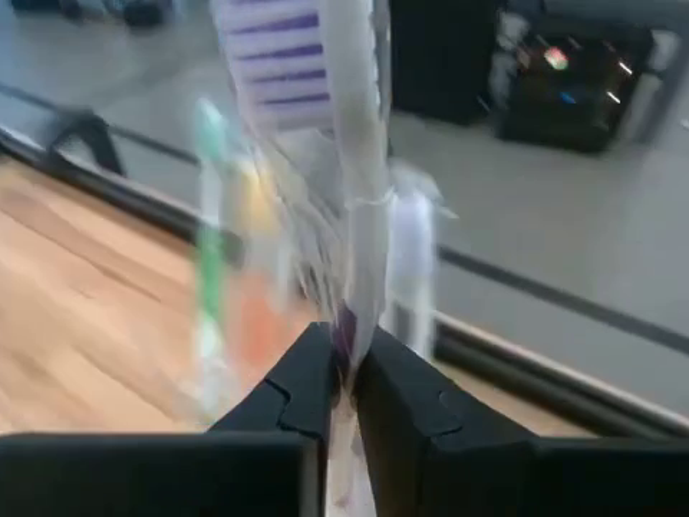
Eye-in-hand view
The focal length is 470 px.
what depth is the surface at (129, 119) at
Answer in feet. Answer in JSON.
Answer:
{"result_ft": 8.2}
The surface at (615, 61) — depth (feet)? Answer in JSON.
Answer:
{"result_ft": 6.4}
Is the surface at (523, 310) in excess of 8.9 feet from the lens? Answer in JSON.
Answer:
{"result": false}
